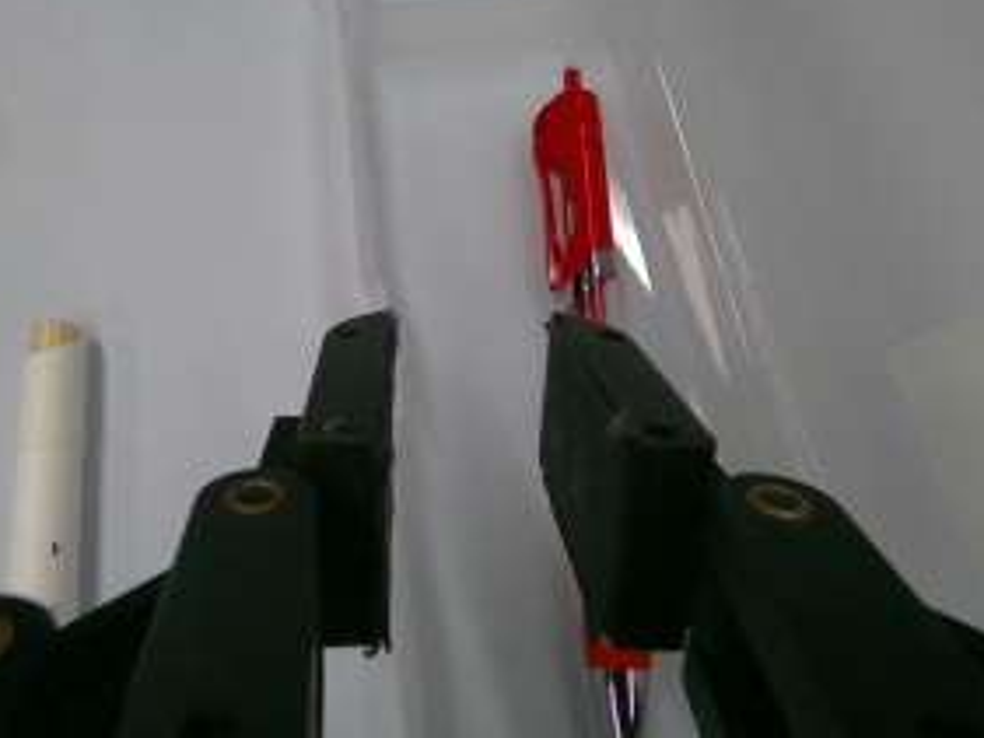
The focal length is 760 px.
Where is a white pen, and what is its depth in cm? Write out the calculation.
Pixel: (54, 396)
Opposite edges: (19, 472), (82, 474)
Size in the image = √((82 - 19)² + (474 - 472)²) = 63 px
Actual size ≈ 1.2 cm
Distance = focal length × actual size / size in the image = 760 × 1.2 / 63 = 14.5 cm
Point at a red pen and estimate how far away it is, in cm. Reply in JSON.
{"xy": [569, 120], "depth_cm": 17.5}
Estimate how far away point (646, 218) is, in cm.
17.6
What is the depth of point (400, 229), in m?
0.179
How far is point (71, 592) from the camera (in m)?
0.142
